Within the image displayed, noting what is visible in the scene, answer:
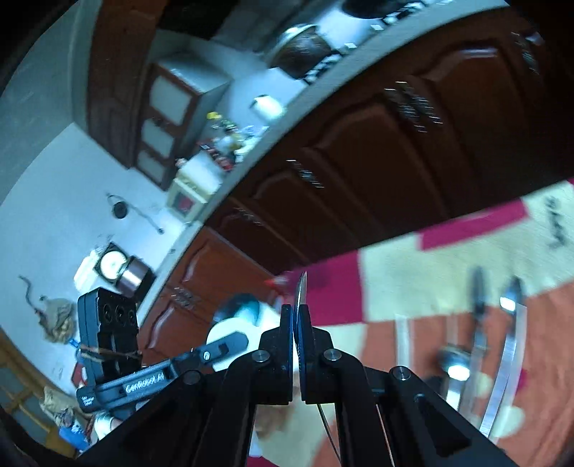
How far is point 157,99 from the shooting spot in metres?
0.873

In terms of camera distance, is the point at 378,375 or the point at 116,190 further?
the point at 116,190

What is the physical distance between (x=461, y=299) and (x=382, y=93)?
1.636ft

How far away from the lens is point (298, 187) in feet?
2.577

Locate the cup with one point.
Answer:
[237,309]

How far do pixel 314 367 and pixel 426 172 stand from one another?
674 mm

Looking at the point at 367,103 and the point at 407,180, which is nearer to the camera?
the point at 367,103

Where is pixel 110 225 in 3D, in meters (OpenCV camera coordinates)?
(-1.394, -0.228, 1.304)

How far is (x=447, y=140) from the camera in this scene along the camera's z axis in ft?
1.390

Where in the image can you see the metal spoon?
[301,287]

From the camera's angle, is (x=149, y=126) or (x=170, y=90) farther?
(x=149, y=126)

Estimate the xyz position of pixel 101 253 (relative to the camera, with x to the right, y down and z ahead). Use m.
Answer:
(-1.372, -0.012, 1.186)

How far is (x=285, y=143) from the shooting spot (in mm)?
642

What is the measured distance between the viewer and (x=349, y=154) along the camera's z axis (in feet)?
1.969

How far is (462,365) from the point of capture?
0.156 meters

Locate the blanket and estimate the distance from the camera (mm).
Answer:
(395, 266), 284 mm

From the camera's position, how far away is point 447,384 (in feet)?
0.536

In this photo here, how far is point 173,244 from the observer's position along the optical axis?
1606 mm

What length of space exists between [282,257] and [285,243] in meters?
0.150

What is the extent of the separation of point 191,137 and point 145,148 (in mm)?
414
